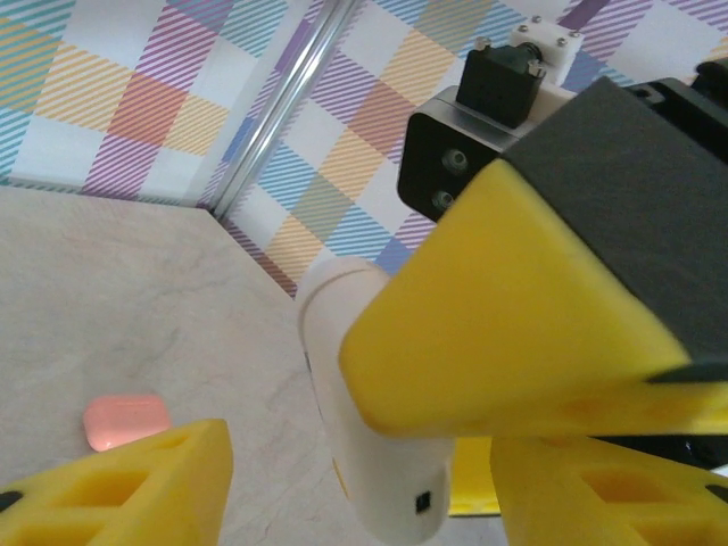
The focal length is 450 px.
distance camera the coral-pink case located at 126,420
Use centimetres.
The depth is 32.5 centimetres.
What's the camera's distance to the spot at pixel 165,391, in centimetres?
Maybe 39.4 centimetres.
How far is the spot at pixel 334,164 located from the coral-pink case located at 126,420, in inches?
Close to 20.7 inches.
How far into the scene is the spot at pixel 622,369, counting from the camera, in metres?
Close to 0.048 metres.
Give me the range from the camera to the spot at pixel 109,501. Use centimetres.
7.6 centimetres, roughly.
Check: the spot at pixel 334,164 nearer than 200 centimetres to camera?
Yes.
